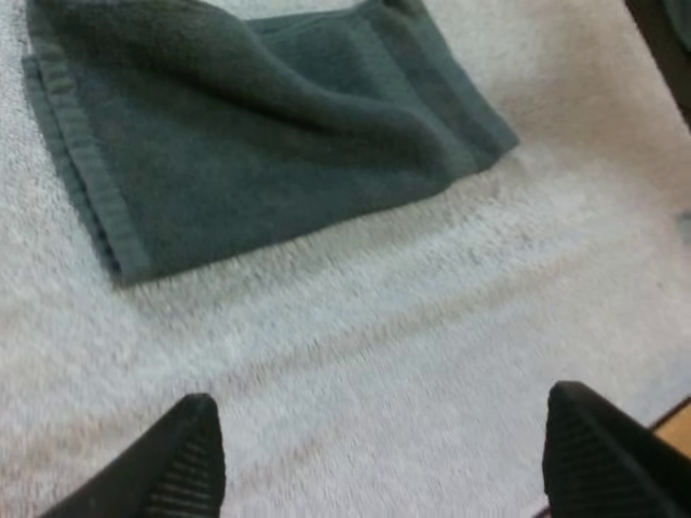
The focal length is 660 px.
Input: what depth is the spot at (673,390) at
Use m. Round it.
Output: 0.47 meters from the camera.
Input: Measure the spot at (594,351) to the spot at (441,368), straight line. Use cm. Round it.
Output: Around 13 centimeters, point to point.
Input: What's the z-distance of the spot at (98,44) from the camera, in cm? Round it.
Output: Close to 33 centimeters.
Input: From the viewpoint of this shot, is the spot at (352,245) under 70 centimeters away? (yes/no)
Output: yes
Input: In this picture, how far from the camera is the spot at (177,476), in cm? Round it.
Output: That's 8 centimeters.
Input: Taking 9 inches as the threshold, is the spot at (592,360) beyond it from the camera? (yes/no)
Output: yes
